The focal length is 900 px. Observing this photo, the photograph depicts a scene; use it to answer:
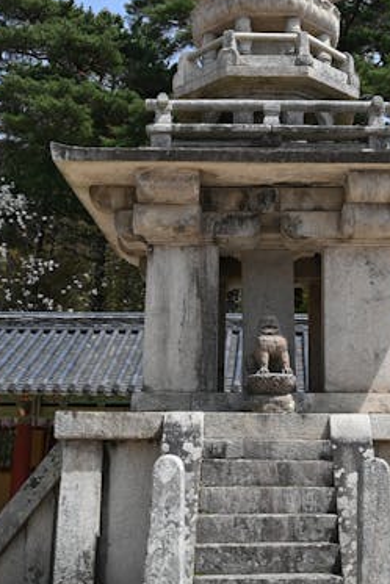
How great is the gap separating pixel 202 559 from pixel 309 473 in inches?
42.3

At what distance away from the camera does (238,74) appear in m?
8.61

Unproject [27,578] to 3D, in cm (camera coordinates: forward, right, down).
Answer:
(761, -133, 228)

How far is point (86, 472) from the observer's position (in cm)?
688

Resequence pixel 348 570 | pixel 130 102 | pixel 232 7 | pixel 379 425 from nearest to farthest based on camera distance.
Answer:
pixel 348 570
pixel 379 425
pixel 232 7
pixel 130 102

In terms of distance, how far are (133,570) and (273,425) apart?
1.45 metres

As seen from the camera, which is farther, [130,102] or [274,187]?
[130,102]

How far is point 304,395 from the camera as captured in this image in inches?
305

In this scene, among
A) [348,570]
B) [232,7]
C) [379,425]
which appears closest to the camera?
[348,570]

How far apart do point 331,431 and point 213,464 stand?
3.04 ft

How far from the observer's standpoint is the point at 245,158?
7.55m

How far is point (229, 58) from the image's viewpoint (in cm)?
866

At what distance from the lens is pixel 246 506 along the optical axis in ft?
20.8

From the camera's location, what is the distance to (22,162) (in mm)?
27891

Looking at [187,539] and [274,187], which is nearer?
[187,539]

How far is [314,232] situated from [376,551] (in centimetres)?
342

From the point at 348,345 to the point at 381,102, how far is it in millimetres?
2195

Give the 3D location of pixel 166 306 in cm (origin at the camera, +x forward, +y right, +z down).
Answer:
(789, -24, 12)

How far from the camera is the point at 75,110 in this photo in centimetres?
2591

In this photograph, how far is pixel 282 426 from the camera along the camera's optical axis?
6986 millimetres

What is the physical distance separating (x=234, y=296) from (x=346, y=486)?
20140mm

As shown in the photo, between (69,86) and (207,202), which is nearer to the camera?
(207,202)

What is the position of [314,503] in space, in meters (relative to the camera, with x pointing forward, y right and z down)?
(6.34, 0.83, 1.45)
